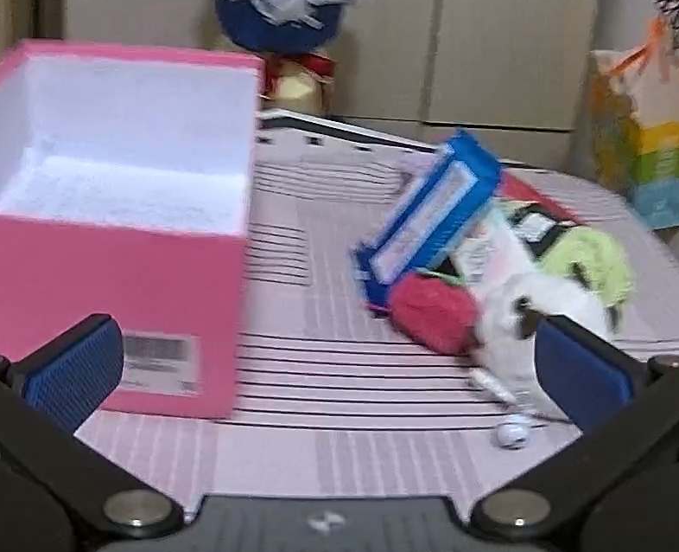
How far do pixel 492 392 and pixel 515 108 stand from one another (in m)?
1.030

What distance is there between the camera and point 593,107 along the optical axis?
1037 mm

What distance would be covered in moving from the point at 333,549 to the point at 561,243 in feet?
1.188

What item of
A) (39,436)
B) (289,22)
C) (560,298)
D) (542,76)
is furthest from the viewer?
(542,76)

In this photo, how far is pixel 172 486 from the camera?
0.900 feet

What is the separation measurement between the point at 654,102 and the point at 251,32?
0.602 metres

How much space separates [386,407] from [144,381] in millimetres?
127

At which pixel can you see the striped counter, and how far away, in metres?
[316, 381], 0.352 metres

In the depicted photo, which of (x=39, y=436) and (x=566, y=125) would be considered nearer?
(x=39, y=436)

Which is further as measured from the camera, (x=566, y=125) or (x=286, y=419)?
(x=566, y=125)

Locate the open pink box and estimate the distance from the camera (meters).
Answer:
(57, 234), 0.250 meters

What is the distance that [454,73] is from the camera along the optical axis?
3.941 feet

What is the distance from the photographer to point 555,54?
3.963ft

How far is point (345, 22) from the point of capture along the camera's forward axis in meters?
1.121

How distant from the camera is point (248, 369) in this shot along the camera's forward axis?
35.4 cm

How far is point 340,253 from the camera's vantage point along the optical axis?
18.75 inches

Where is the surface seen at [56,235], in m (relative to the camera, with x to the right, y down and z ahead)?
(-0.118, -0.014, 0.251)

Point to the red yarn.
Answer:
(433,316)

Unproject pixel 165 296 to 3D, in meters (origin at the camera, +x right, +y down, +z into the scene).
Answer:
(-0.075, 0.010, 0.272)

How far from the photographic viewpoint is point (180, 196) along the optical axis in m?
0.505
